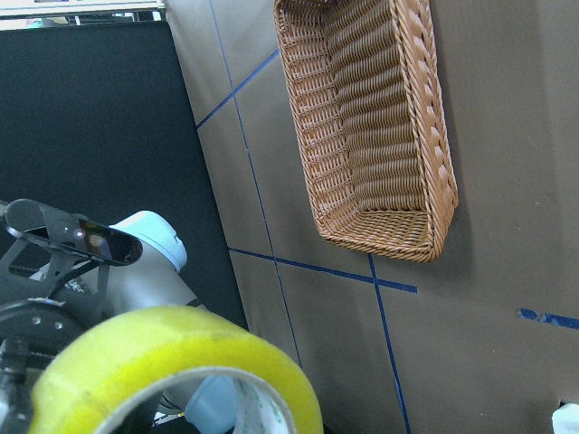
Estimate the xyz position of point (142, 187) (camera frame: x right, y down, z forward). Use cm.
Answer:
(-46.4, -8.8, 131.0)

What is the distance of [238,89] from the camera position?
939 millimetres

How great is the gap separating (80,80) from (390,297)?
1104 millimetres

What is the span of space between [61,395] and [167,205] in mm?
1198

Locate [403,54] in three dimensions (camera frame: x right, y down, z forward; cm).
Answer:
(10.3, -14.7, 38.2)

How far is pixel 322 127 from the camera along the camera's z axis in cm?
59.2

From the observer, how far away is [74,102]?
1221 mm

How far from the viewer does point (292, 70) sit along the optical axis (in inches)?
22.65

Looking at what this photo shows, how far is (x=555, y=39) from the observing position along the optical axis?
324 millimetres

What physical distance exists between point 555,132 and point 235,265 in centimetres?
110.3

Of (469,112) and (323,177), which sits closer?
(469,112)

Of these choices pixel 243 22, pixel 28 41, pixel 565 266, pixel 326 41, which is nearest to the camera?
pixel 565 266

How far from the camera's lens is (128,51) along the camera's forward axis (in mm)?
1273

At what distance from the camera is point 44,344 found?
264 mm

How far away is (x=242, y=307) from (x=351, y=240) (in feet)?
3.196

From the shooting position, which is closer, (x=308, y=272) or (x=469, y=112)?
(x=469, y=112)

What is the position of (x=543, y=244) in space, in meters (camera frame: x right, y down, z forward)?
(0.229, 0.026, 0.378)

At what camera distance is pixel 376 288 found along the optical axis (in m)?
0.647

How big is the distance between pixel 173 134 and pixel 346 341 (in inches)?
34.86

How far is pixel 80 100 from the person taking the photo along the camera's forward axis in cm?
122.6

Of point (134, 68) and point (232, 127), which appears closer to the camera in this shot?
point (232, 127)

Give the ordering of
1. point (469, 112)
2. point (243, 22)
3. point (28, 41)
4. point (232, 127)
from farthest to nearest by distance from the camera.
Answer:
point (28, 41), point (232, 127), point (243, 22), point (469, 112)

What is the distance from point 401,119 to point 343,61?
0.420ft
